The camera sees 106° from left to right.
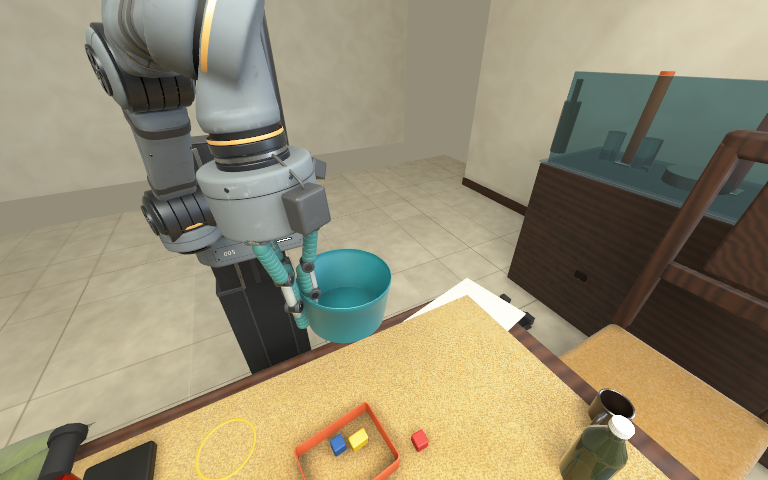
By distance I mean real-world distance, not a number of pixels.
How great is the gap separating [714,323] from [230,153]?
1.972m

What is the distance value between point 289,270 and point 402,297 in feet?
6.202

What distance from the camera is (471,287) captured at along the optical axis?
3.546 feet

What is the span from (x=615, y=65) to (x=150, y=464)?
325.8 cm

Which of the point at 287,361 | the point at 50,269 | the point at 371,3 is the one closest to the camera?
the point at 287,361

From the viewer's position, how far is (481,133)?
349.7cm

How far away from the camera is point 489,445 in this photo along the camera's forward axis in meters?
0.647

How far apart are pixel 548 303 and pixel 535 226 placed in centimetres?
56.2

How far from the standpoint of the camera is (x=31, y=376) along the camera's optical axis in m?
1.659

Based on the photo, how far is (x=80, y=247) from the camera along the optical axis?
2.760 metres

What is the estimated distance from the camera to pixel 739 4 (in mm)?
1620

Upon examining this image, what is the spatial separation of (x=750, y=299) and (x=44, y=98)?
5.992 metres

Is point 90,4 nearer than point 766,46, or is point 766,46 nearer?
point 766,46

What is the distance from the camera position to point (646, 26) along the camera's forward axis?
1977 mm

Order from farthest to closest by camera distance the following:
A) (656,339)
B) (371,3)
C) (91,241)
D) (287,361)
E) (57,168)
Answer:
1. (371,3)
2. (57,168)
3. (91,241)
4. (656,339)
5. (287,361)

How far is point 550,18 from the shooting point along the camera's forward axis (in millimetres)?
2495

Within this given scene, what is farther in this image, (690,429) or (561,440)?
(690,429)

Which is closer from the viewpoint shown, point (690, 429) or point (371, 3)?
point (690, 429)

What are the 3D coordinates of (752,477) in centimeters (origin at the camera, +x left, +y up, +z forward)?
(-158.3, -102.0, 124.7)

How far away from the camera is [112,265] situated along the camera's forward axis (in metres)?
2.523

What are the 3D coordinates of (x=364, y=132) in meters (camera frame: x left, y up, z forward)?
(0.363, 2.000, 5.400)

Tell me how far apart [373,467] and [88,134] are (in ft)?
17.003

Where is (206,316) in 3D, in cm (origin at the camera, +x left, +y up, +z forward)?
(124.0, -53.5, 202.8)
